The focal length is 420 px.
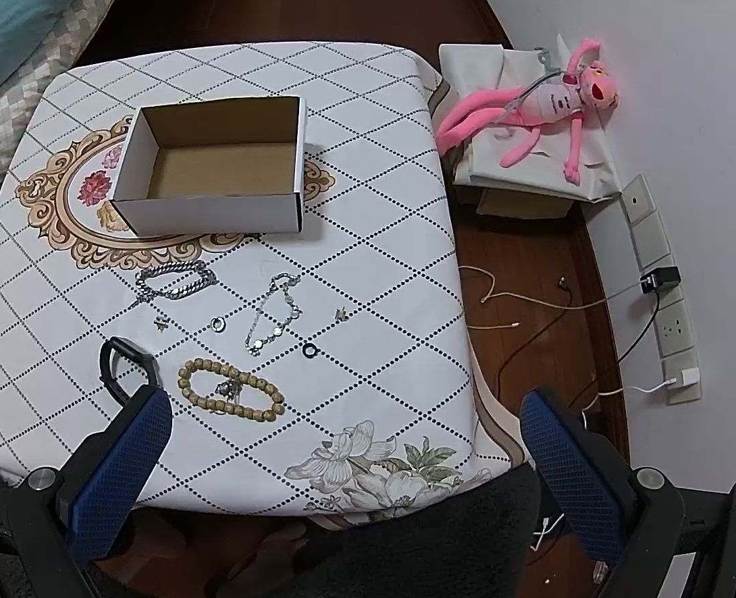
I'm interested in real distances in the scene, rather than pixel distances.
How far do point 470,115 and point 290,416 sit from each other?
692 mm

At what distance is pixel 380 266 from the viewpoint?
0.398 meters

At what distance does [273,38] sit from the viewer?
108.3 centimetres

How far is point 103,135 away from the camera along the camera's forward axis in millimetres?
415

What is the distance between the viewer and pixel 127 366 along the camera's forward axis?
0.338 meters

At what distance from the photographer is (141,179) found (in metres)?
0.373

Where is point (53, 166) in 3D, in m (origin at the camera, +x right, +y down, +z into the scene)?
(-0.394, -0.160, 0.393)

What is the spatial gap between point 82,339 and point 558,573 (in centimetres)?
101.5

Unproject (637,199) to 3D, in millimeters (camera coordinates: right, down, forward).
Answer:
(534, -184, 679)

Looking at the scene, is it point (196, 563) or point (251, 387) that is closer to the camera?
point (251, 387)

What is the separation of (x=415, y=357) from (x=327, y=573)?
0.214 metres

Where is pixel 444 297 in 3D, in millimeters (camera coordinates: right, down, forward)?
(73, -1, 393)

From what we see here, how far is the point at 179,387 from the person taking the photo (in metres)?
0.337

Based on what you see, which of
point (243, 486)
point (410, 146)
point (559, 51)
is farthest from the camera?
point (559, 51)

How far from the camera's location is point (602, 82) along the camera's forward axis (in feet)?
2.117

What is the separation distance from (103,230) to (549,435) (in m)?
0.445

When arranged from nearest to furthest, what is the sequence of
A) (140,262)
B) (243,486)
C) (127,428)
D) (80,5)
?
(127,428)
(243,486)
(140,262)
(80,5)

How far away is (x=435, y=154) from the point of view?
1.477ft

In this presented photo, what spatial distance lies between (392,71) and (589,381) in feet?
2.495

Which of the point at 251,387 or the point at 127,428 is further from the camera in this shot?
the point at 251,387

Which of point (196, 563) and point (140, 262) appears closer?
point (140, 262)

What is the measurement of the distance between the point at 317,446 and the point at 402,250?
7.88 inches

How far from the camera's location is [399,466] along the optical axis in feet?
1.119
